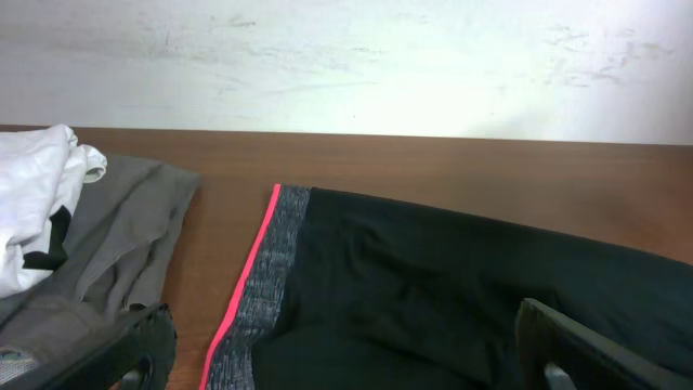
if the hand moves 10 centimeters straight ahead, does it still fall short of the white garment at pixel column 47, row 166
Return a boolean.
True
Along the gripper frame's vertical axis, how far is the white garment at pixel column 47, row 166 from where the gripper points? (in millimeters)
32 down
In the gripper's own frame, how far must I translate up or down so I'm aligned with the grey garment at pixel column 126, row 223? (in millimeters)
83 down
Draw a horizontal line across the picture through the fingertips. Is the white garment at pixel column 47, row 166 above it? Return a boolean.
True
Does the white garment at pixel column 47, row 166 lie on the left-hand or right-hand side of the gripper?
left
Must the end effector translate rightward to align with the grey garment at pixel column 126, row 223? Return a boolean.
False
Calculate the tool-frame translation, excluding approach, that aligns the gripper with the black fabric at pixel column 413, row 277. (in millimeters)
65 right / 153 down
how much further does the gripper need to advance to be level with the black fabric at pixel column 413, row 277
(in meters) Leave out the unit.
0.205
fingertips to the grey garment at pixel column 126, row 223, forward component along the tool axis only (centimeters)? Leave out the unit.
19.0
